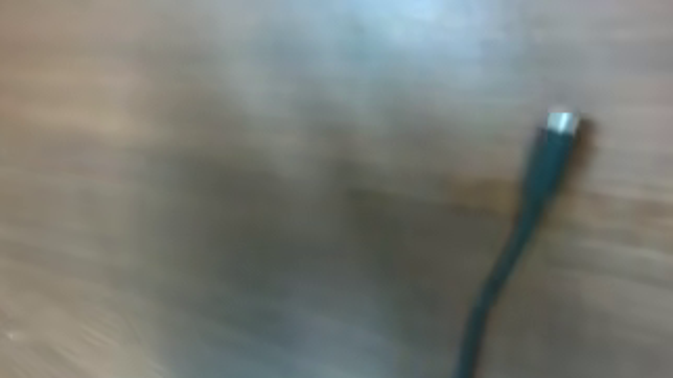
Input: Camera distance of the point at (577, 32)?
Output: approximately 0.239m
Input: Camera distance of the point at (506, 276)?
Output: approximately 0.248m
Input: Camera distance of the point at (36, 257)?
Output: approximately 0.445m
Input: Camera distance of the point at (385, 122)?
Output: approximately 0.282m
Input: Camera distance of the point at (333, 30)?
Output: approximately 0.301m
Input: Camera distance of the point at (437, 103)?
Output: approximately 0.268m
